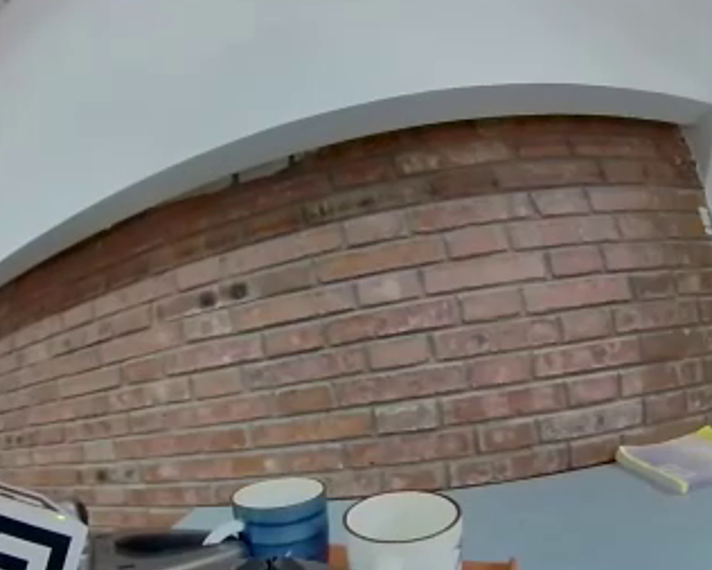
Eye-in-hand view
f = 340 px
How far off is the spot at (253, 282) from whoever took this picture? Use a full sentence.
The picture puts the spot at (253, 282) at a depth of 66.0 cm.

Report the depth value at the spot at (343, 399). Use a full sentence.
The spot at (343, 399) is at a depth of 60.5 cm.

Pick the farther one: the spot at (278, 131) or the spot at (221, 242). Use a full sentence.
Checking the spot at (278, 131) against the spot at (221, 242), the farther from the camera turns out to be the spot at (221, 242).

Give the 3D distance separating the spot at (481, 535) and the spot at (278, 131). Use a full sentence.
The distance separating the spot at (481, 535) and the spot at (278, 131) is roughly 69.6 cm.

